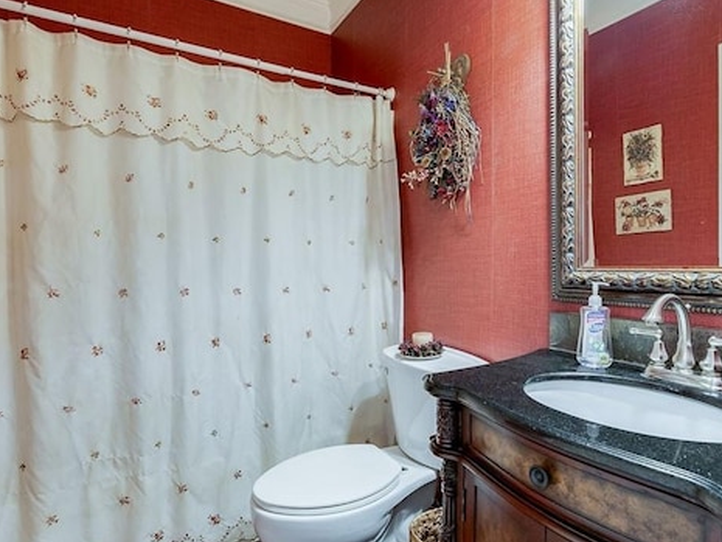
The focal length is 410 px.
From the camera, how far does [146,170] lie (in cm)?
153

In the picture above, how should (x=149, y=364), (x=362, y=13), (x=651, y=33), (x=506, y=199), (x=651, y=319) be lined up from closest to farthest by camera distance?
(x=651, y=319) < (x=651, y=33) < (x=506, y=199) < (x=149, y=364) < (x=362, y=13)

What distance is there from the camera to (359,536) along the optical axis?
121 cm

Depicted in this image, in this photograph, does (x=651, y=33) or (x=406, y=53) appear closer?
(x=651, y=33)

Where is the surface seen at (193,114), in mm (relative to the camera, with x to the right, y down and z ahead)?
(-613, -581, 1572)

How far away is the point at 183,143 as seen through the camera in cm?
157

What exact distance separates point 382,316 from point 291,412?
57cm

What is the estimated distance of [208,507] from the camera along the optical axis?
1.63 meters

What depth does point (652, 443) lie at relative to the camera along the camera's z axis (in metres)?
0.53

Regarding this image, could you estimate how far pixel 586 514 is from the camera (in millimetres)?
562

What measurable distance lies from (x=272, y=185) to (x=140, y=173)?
46cm

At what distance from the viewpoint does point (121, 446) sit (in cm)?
153

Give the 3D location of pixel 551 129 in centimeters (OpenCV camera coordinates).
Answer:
(53, -39, 110)

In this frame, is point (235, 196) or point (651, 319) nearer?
point (651, 319)

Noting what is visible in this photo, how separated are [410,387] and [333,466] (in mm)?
356

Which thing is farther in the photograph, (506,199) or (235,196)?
(235,196)

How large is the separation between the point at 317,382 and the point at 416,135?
1.10m

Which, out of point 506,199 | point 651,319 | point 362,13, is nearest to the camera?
point 651,319

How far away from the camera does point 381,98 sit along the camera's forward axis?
1.86 meters

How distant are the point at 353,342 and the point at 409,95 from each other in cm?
111

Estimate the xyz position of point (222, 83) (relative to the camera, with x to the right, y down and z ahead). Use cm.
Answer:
(-52, -72, 162)

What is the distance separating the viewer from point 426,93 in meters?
1.48

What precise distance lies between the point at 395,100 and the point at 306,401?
1.39 meters
